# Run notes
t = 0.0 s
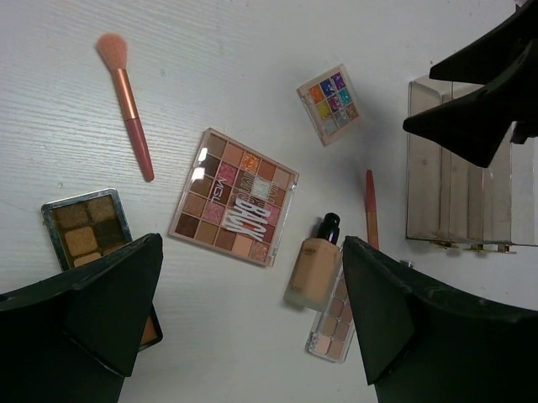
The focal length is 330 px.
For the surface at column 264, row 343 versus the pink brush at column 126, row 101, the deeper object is the surface at column 264, row 343.
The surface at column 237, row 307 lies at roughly 31 centimetres from the camera.
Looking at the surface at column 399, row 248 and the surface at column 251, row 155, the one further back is the surface at column 399, row 248.
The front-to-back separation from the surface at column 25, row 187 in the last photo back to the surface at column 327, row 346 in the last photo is 13 centimetres.
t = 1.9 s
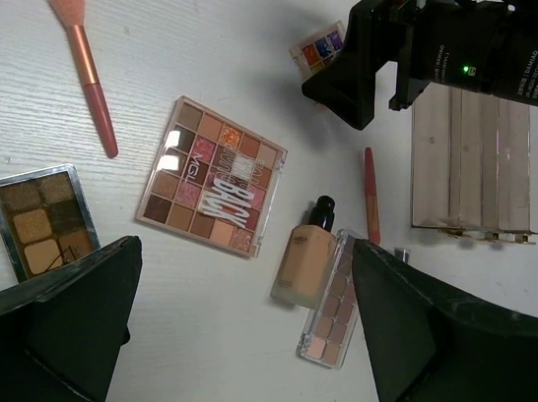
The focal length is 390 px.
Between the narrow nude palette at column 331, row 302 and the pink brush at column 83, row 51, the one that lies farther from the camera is the narrow nude palette.
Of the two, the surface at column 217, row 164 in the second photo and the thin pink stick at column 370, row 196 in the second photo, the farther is the thin pink stick at column 370, row 196 in the second photo.
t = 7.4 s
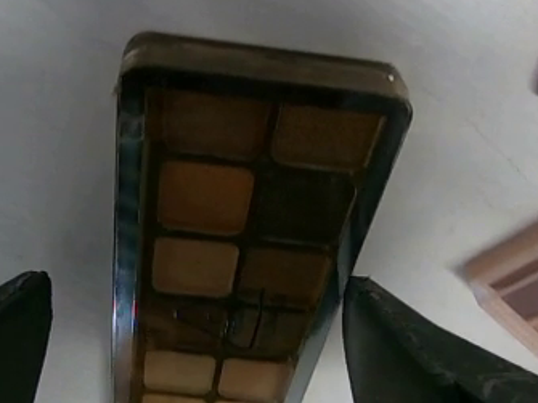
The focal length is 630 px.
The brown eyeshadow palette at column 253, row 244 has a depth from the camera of 14 centimetres.
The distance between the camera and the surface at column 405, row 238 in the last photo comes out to 15 centimetres.
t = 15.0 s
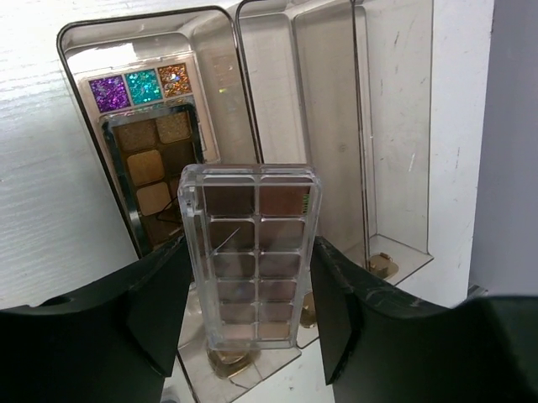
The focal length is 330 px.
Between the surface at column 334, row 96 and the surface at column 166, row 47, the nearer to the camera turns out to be the surface at column 166, row 47.
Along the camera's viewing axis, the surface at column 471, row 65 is 37 centimetres out.
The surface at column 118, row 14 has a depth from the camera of 18 centimetres.
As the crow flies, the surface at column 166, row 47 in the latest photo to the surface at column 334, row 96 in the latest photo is 14 centimetres.
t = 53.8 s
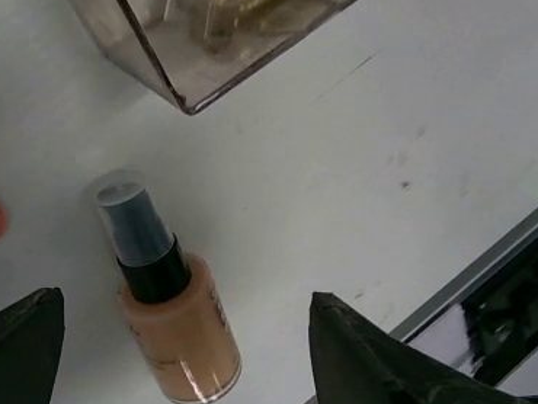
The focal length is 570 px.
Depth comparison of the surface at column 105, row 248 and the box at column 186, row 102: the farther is the surface at column 105, row 248.
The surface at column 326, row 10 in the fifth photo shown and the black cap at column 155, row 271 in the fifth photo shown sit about 10 centimetres from each other.
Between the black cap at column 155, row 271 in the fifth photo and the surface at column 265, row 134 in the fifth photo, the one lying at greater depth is the surface at column 265, row 134 in the fifth photo.
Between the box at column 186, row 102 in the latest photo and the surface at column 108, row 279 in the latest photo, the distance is 11 centimetres.
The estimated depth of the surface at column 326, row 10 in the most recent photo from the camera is 14 centimetres.
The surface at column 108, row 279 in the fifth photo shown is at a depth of 21 centimetres.
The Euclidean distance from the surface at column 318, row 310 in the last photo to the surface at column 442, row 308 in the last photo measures 23 centimetres.
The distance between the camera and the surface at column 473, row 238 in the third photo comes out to 15 centimetres.
